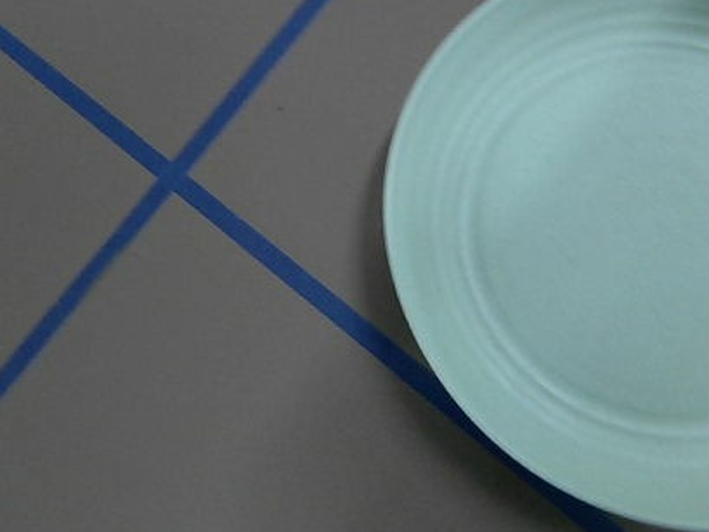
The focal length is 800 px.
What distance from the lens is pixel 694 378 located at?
331 mm

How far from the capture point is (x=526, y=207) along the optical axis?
351 millimetres

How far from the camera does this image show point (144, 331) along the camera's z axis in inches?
14.45

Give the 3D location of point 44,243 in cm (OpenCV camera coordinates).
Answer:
(-15.0, -1.1, 37.8)

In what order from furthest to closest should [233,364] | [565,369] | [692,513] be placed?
[233,364] → [565,369] → [692,513]

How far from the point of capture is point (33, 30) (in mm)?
398

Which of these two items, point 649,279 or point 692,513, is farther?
point 649,279

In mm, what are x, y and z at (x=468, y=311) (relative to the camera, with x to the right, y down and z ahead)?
(48, 19, 344)

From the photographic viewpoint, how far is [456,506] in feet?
1.129

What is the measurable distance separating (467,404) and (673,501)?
8.2 centimetres

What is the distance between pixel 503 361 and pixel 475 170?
0.082 meters

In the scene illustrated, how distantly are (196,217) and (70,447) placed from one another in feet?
0.394

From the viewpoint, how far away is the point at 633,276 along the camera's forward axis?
0.340m

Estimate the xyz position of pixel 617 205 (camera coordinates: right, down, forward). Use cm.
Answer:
(11.1, -2.6, 34.6)

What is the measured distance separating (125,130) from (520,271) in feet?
0.649

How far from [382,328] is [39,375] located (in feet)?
0.531

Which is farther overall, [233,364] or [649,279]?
[233,364]

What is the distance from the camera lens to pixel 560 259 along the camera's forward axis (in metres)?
0.347

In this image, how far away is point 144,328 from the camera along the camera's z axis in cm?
36.7

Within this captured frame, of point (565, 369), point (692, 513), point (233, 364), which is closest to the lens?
point (692, 513)

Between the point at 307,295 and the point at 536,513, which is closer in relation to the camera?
the point at 536,513

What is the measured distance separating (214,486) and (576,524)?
0.503 ft

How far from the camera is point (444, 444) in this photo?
1.140 feet
